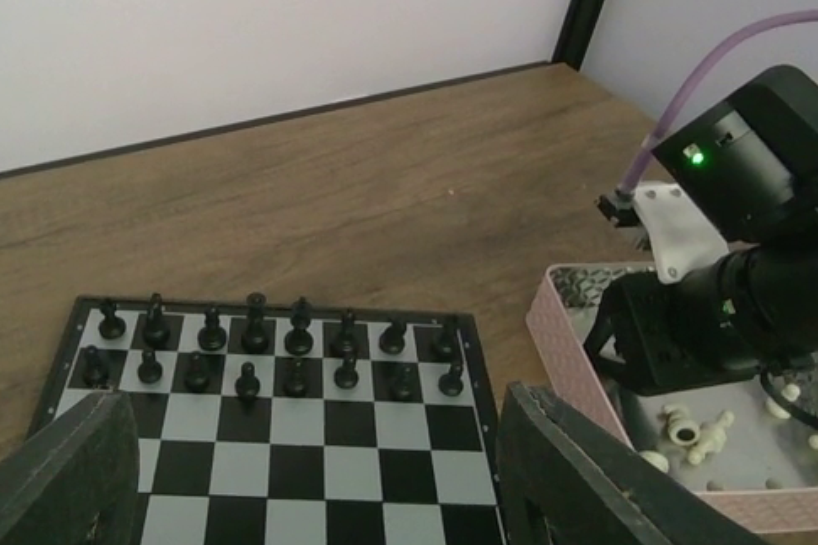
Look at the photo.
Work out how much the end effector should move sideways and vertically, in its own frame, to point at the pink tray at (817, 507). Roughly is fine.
Right 28 cm, down 24 cm.
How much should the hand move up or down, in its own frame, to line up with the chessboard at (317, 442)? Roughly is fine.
Down 23 cm.
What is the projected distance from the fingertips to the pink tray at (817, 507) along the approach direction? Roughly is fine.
Roughly 19 cm.
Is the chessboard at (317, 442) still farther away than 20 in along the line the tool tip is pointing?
No.
